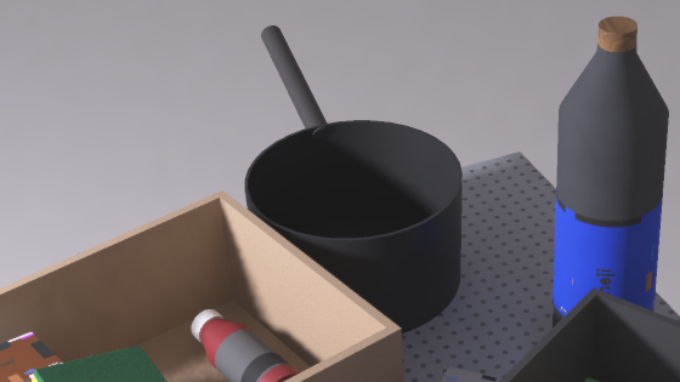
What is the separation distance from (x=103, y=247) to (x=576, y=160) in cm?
41.0

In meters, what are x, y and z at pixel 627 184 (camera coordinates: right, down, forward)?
(0.230, -0.005, 1.180)

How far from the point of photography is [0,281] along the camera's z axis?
2664 mm

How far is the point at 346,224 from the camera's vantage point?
147.9 cm

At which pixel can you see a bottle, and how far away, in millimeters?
[610,176], 1176 millimeters

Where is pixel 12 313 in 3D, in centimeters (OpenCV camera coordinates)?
(-27.6, 10.3, 123.9)

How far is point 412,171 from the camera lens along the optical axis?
143.8cm

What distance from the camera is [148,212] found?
9.257 ft

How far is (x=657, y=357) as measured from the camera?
1167mm

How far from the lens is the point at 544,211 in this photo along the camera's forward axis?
1485 millimetres

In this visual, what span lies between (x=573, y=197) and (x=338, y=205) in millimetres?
335

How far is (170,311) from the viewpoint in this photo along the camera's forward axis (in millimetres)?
1348

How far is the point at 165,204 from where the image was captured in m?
2.842
